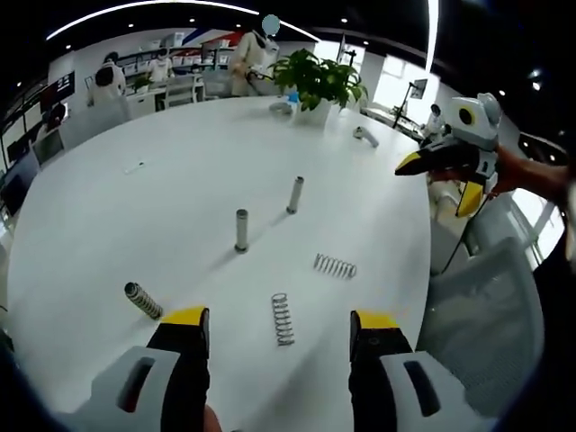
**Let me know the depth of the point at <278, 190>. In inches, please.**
I'd say 12.7 in.

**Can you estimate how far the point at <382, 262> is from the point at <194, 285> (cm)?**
roughly 24.6 cm

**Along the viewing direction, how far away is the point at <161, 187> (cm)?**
I'd say 28.0 cm.

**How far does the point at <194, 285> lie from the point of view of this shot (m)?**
About 0.178 m.

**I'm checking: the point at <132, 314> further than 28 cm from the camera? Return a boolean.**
false

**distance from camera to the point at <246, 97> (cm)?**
The camera is 107.9 cm from the point at <246, 97>.

